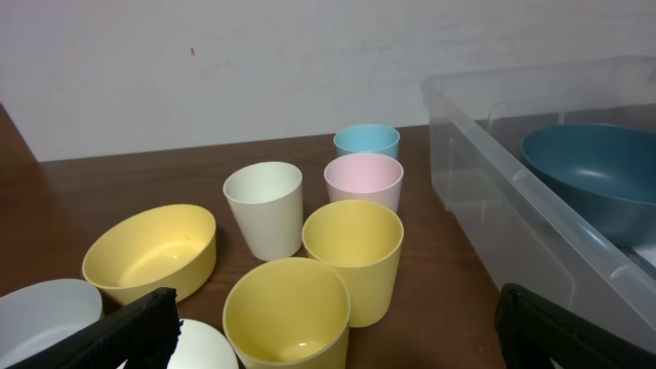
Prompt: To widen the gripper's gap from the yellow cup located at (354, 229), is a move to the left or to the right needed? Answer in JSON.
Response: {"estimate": "left"}

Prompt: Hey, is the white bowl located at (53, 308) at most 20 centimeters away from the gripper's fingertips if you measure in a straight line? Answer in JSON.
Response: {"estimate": false}

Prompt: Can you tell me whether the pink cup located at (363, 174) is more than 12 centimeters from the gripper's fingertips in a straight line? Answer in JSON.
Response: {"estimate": true}

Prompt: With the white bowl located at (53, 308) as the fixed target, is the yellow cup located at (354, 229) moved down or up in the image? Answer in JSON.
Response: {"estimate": "down"}

